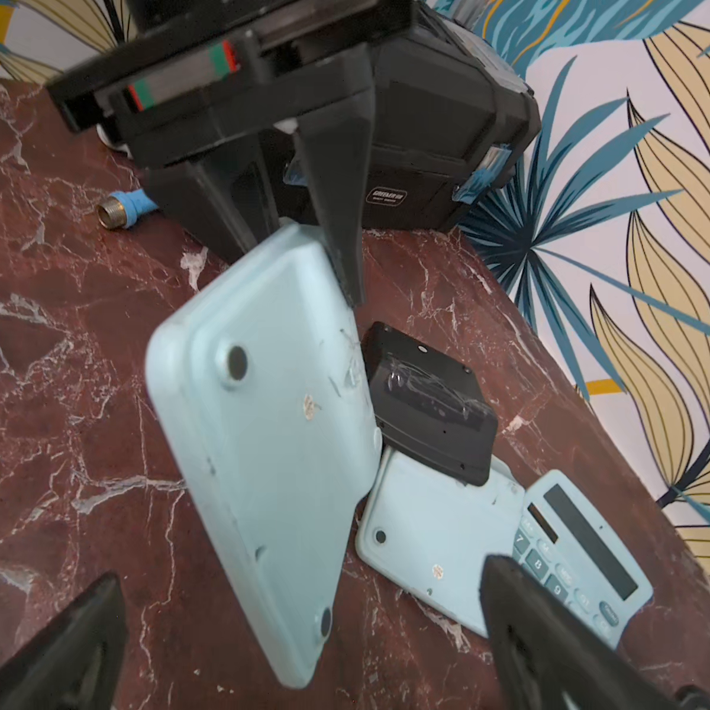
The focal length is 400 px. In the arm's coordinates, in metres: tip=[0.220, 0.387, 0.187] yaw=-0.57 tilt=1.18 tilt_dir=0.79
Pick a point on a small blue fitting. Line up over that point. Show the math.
Small blue fitting: pixel (122, 209)
Spot straight below the gripper: (277, 588)
Error right in the image ≈ -0.098 m
Error up in the image ≈ 0.270 m
Image right, in the arm's axes = (cos(yaw), sin(yaw)) = (cos(-0.57), sin(-0.57)) = (0.842, -0.540)
Image up, in the arm's axes = (-sin(yaw), cos(yaw)) = (0.540, 0.842)
Move = error right × image right + error up × image up = -0.098 × (0.842, -0.540) + 0.270 × (0.540, 0.842) = (0.063, 0.280) m
New position = tip + move = (0.220, 0.387) + (0.063, 0.280) = (0.283, 0.667) m
Distance to move = √(0.063² + 0.280²) = 0.287 m
Lined up before moving (within 0.02 m)? 0.287 ≥ 0.02, so no
